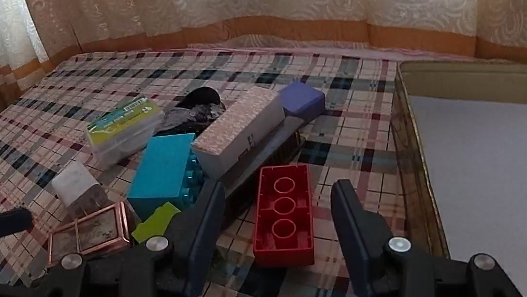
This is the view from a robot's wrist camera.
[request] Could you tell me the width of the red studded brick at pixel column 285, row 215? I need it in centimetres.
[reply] From the image, the width of the red studded brick at pixel column 285, row 215 is estimated at 3.2 cm.
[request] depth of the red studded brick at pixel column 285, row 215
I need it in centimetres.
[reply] From the lens, the red studded brick at pixel column 285, row 215 is about 15.8 cm away.
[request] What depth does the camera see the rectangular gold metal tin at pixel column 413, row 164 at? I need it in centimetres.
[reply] The depth at the rectangular gold metal tin at pixel column 413, row 164 is 15.3 cm.
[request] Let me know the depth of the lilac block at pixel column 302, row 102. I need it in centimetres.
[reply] The lilac block at pixel column 302, row 102 is at a depth of 25.3 cm.
